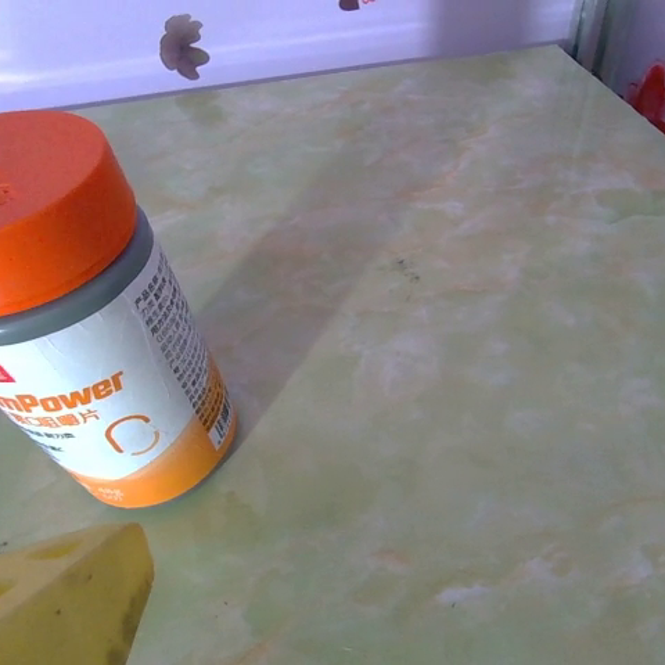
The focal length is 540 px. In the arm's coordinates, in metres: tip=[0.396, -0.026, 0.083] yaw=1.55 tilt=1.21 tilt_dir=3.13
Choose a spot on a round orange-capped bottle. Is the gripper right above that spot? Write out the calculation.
Round orange-capped bottle: at (81, 342)
Going straight down, the gripper lands at: (422, 654)
Offset right in the image ≈ -0.072 m
Offset up in the image ≈ 0.042 m
Image right, in the arm's axes = (cos(yaw), sin(yaw)) = (cos(1.55), sin(1.55)) = (0.021, 1.000)
Image up, in the arm's axes = (-sin(yaw), cos(yaw)) = (-1.000, 0.021)
Move = offset right × image right + offset up × image up = -0.072 × (0.021, 1.000) + 0.042 × (-1.000, 0.021) = (-0.044, -0.071) m
Goal = tip + move = (0.396, -0.026) + (-0.044, -0.071) = (0.352, -0.097) m
Length of the move = √((-0.044)² + (-0.071)²) = 0.084 m
Lined up (within 0.02 m)? 0.084 ≥ 0.02, so no
